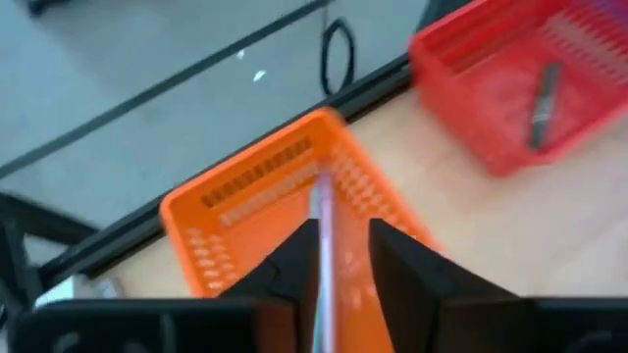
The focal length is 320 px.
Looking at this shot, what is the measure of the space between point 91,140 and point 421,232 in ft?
5.269

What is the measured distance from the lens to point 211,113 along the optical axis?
134.6 centimetres

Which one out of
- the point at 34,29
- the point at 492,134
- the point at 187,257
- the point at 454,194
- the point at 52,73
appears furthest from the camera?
the point at 34,29

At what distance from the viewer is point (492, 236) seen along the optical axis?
0.661ft

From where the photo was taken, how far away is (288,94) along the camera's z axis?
1335 millimetres

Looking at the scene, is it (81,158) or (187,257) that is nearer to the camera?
(187,257)

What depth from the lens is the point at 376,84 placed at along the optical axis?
0.799 feet

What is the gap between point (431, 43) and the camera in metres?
0.212

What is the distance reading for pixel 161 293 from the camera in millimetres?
212

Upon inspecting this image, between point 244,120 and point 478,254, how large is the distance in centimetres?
121.4

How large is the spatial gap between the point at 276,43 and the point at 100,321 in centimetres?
158.9

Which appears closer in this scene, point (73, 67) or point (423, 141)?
point (423, 141)

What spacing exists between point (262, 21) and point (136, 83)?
670 mm

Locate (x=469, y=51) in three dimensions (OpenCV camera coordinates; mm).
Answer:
(116, -98, 240)

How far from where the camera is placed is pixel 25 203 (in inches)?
9.39

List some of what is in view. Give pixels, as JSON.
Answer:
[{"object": "thin pale stick", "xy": [322, 221]}]

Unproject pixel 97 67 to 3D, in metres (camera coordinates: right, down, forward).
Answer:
(-1.090, -0.562, 1.564)

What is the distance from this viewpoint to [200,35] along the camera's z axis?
156.4cm
